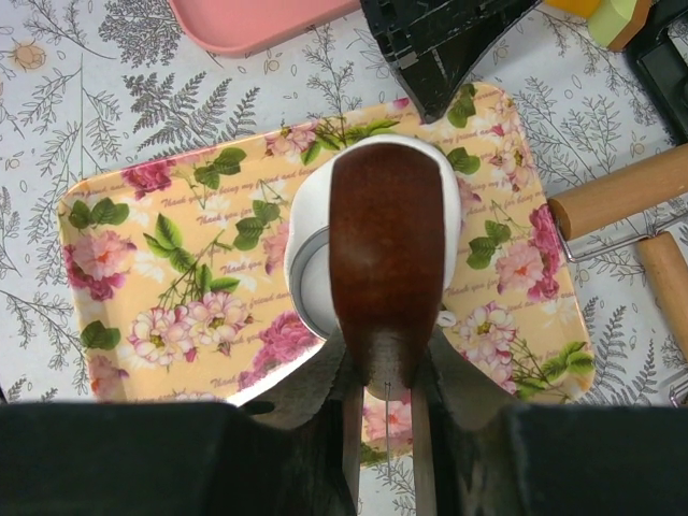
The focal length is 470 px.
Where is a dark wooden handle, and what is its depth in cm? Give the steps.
Position in the image: (387, 233)
Opposite edges: (330, 270), (443, 270)
Span in pixels = 443 - 330 = 113 px
Real span ≈ 1.6 cm
Distance = focal length · real span / span in pixels = 470 · 1.6 / 113 = 6.7 cm
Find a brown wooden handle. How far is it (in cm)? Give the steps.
Position in the image: (612, 198)
Opposite edges: (625, 168), (642, 209)
Span in pixels = √((642 - 625)² + (209 - 168)²) = 44 px
Real span ≈ 2.9 cm
Distance = focal length · real span / span in pixels = 470 · 2.9 / 44 = 31.0 cm
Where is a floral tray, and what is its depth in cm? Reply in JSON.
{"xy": [175, 223], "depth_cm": 29.6}
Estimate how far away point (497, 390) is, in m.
0.084
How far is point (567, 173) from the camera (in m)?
0.318
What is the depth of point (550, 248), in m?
0.301
